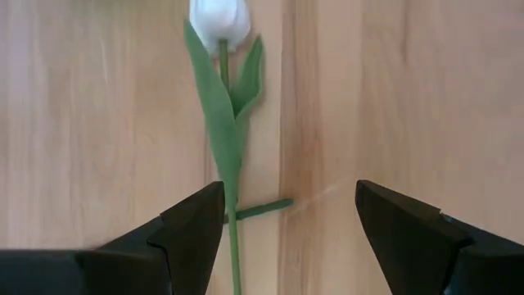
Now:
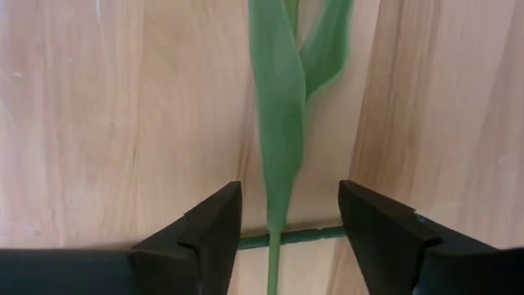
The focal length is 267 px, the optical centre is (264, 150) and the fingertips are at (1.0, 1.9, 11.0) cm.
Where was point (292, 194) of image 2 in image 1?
[240, 183]
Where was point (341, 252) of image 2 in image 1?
[284, 220]
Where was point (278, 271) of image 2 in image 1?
[238, 242]
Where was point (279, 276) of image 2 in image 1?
[239, 246]
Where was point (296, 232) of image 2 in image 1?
[248, 209]
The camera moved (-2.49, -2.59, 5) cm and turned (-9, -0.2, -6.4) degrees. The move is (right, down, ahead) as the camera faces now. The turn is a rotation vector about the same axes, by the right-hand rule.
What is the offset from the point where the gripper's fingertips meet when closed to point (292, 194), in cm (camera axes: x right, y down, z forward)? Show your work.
Same point in image 1: (240, 183)
Lens distortion: small
With the camera's turn undone = (240, 183) rotated by (9, 0.2, 6.4) degrees = (240, 138)
Disparity in y = 138 - 194 = -56 px
Pixels from centre = 138 - 150 = -12 px
Depth = (focal length * move down - pixels from centre * move ahead) / disparity = (267 * (-2.59) - (-12) * 5) / (-56) = (-691.53 - (-60)) / (-56) = -631.53 / (-56) = 11.3 cm
Right of the camera = (x - centre x) * depth / focal length = (292 - 264) * 11.3 / 267 = 1.2 cm
Down from the camera = (y - centre y) * depth / focal length = (194 - 150) * 11.3 / 267 = 1.9 cm
Offset = (right, down, depth) - fingertips = (1.2, 1.9, 11.3) - (1.0, 1.9, 11.0) = (0.2, 0.0, 0.3) cm
Between the fingers? yes
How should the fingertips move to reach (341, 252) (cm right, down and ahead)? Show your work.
Same point in image 1: (284, 220)
Lens distortion: small
With the camera's turn undone = (284, 220) rotated by (9, 0.2, 6.4) degrees = (279, 178)
Disparity in y = 178 - 252 = -74 px
Pixels from centre = 178 - 150 = 28 px
Depth = (focal length * move down - pixels from centre * move ahead) / disparity = (267 * (-2.59) - 28 * 5) / (-74) = (-691.53 - 140) / (-74) = -831.53 / (-74) = 11.2 cm
Right of the camera = (x - centre x) * depth / focal length = (341 - 264) * 11.2 / 267 = 3.2 cm
Down from the camera = (y - centre y) * depth / focal length = (252 - 150) * 11.2 / 267 = 4.3 cm
Offset = (right, down, depth) - fingertips = (3.2, 4.3, 11.2) - (1.0, 1.9, 11.0) = (2.2, 2.4, 0.2) cm
Between the fingers? no
